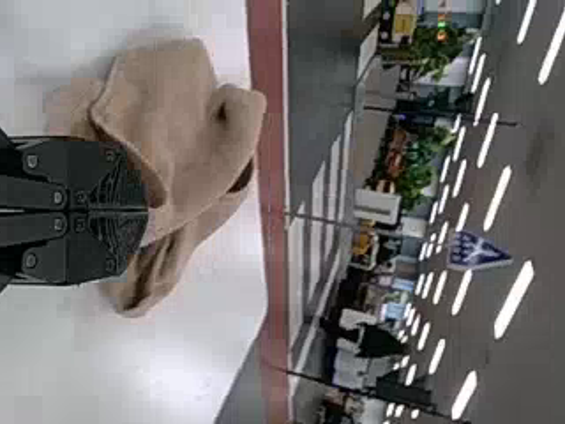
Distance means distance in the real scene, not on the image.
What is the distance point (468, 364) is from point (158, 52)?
292.22 inches

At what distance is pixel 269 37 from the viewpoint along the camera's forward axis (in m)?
2.731

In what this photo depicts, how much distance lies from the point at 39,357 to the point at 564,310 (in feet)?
14.727

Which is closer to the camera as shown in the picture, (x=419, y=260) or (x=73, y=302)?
(x=73, y=302)

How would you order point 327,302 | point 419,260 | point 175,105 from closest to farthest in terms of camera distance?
point 175,105 → point 327,302 → point 419,260

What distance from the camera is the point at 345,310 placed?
8.161 meters

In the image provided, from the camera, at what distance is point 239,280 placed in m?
0.735

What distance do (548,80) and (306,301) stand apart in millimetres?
4616

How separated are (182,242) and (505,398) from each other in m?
5.580

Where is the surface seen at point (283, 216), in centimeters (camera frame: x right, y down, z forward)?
(0.8, 4.4, 388.3)

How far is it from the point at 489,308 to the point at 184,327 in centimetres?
646.8

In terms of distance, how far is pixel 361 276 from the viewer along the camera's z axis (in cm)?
927.4

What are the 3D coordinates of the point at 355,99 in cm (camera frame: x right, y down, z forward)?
(125.7, -193.0, 658.2)

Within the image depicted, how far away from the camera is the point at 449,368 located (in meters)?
7.701

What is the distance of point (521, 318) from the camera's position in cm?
465.2

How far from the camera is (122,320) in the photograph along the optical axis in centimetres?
42.6

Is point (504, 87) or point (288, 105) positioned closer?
point (288, 105)

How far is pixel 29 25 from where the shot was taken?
264mm

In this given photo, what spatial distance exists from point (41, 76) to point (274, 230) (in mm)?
3480

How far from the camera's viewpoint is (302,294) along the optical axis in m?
5.400

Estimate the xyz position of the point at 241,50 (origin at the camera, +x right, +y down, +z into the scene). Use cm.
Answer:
(-6.2, -24.0, 56.4)

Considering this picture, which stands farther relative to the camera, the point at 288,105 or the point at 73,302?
the point at 288,105

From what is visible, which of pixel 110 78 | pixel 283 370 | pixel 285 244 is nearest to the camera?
pixel 110 78
